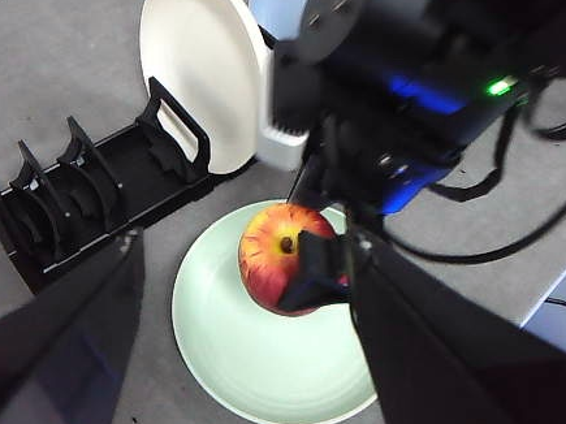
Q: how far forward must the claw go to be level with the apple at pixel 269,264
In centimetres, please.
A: about 20.0 centimetres
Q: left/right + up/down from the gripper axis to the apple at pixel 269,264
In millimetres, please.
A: 15 millimetres to the right / 137 millimetres down
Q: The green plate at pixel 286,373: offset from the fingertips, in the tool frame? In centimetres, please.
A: 3.3 centimetres to the right / 28.5 centimetres down / 26.7 centimetres forward
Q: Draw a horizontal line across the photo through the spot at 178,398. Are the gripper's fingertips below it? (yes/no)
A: no
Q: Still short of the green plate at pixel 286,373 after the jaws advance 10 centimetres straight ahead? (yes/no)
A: yes
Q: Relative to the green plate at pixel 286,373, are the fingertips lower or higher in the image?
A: higher
